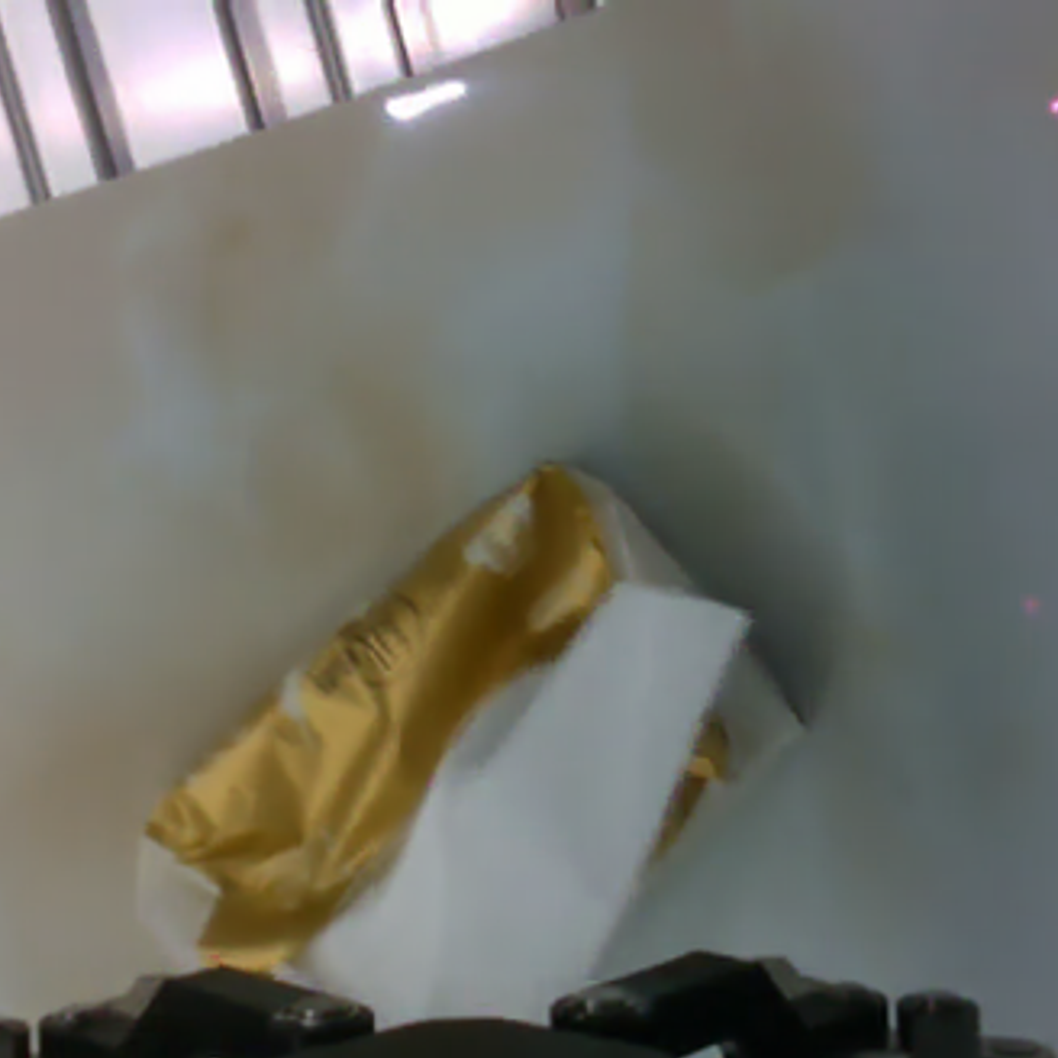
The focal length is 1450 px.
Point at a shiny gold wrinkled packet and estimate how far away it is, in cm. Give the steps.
Location: (288, 817)
Edge pixels: (217, 892), (605, 495)
Apparent size = sqrt((605 - 217)^2 + (892 - 495)^2) = 555 px
Actual size: about 13.4 cm
Depth = focal length * actual size / apparent size = 1450 * 13.4 / 555 = 35.0 cm
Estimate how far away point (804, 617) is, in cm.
35.7
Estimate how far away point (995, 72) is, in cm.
34.6
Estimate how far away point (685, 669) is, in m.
0.25
